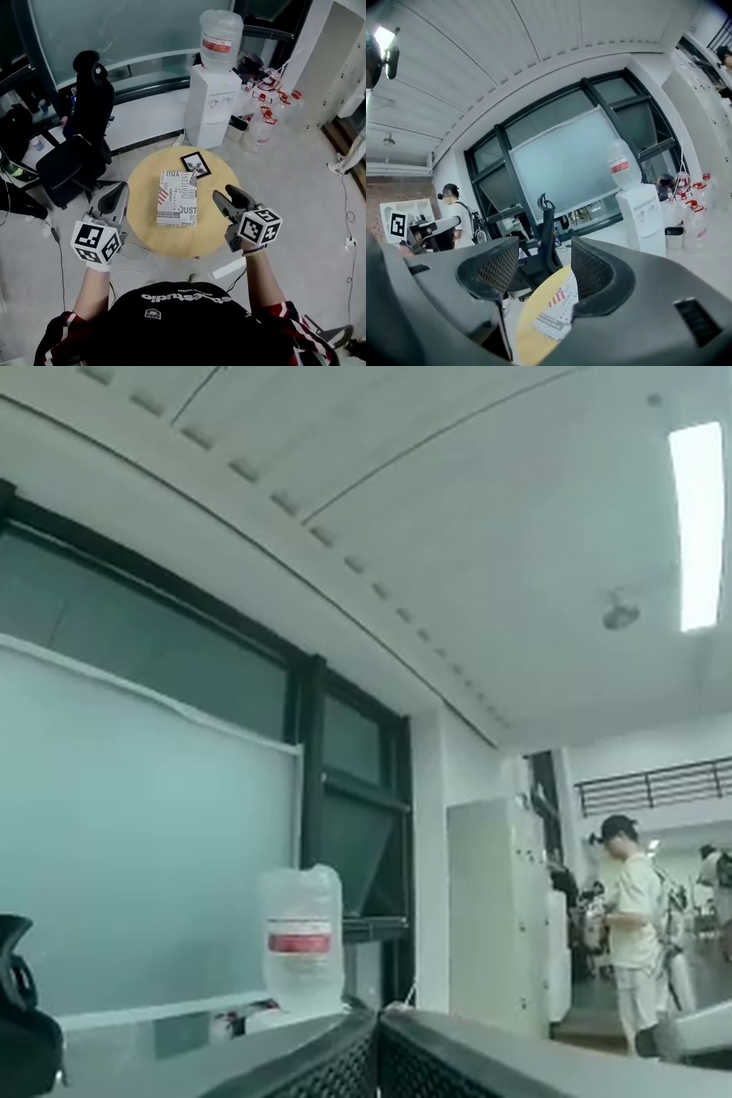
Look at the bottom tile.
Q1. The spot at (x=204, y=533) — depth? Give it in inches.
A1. 58.2in

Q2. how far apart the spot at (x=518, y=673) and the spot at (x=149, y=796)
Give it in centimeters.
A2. 254.3cm

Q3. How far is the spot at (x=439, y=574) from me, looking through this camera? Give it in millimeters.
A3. 2066mm

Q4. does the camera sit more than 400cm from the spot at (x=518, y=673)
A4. No

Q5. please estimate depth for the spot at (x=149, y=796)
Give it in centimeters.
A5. 131.8cm

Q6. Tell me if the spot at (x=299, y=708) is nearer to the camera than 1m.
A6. No

